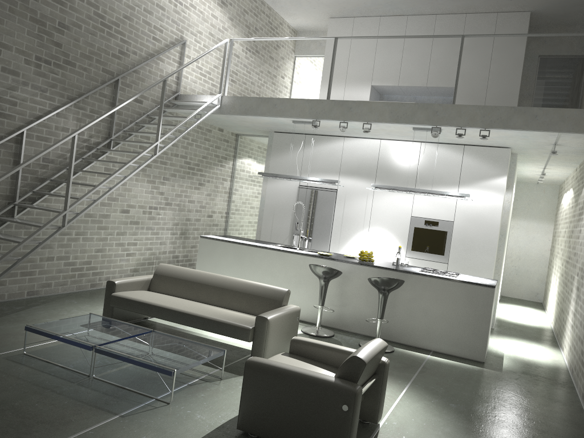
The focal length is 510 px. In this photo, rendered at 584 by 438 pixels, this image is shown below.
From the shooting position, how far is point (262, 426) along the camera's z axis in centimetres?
347

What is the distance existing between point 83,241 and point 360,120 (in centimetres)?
439

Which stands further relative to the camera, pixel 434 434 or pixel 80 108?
pixel 80 108

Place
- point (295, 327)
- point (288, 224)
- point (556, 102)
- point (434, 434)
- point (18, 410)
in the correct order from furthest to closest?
point (556, 102), point (288, 224), point (295, 327), point (434, 434), point (18, 410)

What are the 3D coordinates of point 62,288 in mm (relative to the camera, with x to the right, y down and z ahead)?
(-3212, 977, 7076)

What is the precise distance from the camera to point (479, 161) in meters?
8.17

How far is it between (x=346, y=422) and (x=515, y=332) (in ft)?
20.9

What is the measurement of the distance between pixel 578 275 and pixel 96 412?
632 centimetres

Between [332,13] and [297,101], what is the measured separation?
14.8 feet

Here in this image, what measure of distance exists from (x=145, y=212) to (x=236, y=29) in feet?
14.2

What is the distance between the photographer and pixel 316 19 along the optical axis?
1174 cm

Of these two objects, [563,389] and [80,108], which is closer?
[563,389]

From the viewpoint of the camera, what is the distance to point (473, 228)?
322 inches

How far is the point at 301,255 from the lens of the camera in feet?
24.1

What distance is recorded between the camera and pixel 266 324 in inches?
194

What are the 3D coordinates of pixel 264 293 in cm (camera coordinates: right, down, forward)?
(-30, 83, 567)

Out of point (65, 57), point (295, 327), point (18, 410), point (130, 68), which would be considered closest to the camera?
point (18, 410)

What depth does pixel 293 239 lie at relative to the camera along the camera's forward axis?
9.41 m

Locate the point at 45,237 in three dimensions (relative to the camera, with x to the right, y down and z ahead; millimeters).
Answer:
(-3271, 246, 6706)

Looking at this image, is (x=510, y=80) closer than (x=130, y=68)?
No

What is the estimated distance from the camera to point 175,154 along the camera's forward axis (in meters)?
8.96

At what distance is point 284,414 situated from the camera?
341cm

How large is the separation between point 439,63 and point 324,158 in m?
3.52
